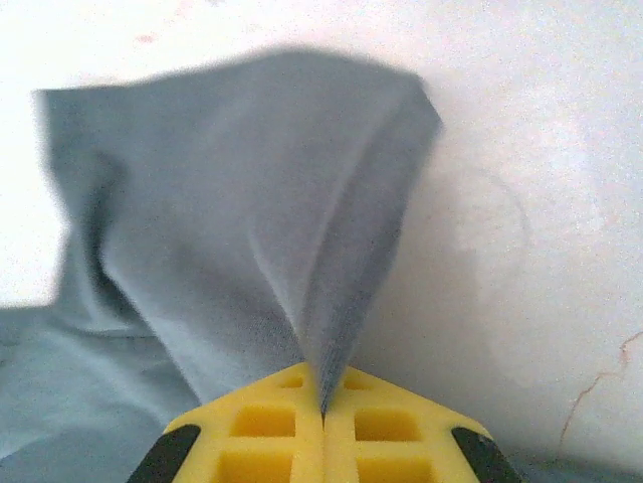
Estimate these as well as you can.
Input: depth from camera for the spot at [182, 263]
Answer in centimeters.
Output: The depth of the spot at [182, 263] is 18.7 centimeters.
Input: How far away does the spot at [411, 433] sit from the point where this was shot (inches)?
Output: Seen from the camera, the spot at [411, 433] lies at a depth of 2.7 inches.
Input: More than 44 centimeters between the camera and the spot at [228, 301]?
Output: No
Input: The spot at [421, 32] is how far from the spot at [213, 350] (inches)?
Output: The spot at [213, 350] and the spot at [421, 32] sit about 6.4 inches from each other.
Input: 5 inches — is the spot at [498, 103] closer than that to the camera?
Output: No
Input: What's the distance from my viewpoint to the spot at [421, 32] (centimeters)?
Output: The distance between the lens and the spot at [421, 32] is 16.3 centimeters.
